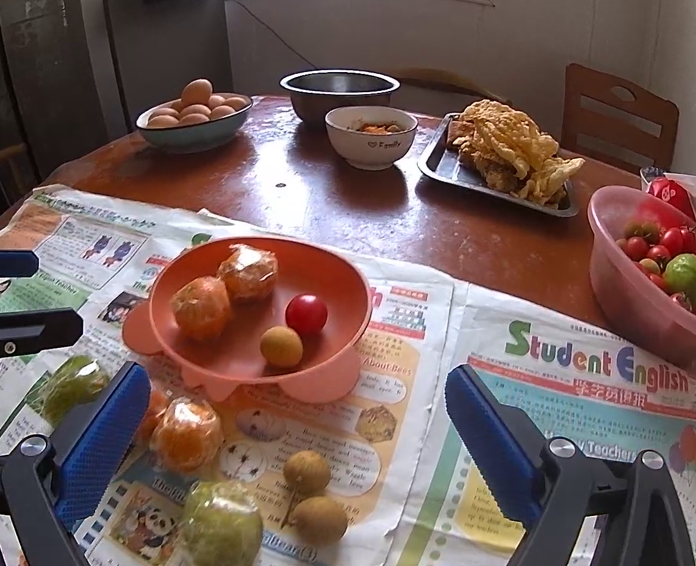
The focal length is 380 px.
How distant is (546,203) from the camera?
398 millimetres

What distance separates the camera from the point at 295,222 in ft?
1.179

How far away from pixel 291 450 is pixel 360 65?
1226mm

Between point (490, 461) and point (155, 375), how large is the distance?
8.47 inches

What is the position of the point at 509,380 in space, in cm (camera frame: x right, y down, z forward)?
(11.2, 6.6, 23.5)

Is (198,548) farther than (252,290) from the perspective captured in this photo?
No

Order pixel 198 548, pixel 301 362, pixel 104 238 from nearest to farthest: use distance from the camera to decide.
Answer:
1. pixel 198 548
2. pixel 301 362
3. pixel 104 238

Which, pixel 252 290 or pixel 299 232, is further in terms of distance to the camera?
pixel 299 232

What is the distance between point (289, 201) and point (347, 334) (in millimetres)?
197

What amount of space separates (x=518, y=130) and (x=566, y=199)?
102 mm

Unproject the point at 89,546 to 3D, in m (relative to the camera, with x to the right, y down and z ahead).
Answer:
(-0.134, 0.150, 0.130)

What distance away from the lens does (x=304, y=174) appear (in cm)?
43.5

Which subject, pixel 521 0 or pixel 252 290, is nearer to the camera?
pixel 252 290

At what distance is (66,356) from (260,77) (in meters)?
1.238

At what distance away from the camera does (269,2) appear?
986 mm

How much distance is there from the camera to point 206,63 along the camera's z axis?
1.002 metres

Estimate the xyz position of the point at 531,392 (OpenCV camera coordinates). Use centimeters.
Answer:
(12.7, 7.4, 22.7)

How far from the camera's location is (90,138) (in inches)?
29.30

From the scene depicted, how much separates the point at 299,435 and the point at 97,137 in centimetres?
91.9

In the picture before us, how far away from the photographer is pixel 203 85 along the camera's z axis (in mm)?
494

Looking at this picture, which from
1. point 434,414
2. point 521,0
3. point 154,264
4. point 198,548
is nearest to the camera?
point 198,548

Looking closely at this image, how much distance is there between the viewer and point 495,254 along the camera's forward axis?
337 millimetres

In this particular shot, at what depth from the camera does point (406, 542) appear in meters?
0.159
